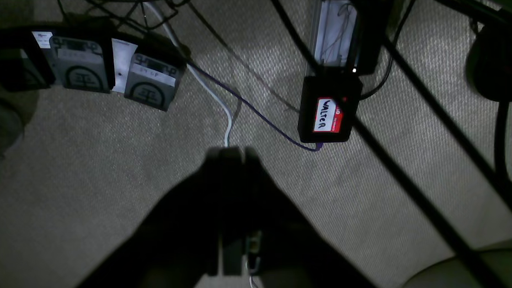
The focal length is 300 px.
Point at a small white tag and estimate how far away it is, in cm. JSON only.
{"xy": [137, 69], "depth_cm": 49.3}
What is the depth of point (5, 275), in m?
0.888
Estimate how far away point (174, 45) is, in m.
0.501
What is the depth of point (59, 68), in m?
0.497
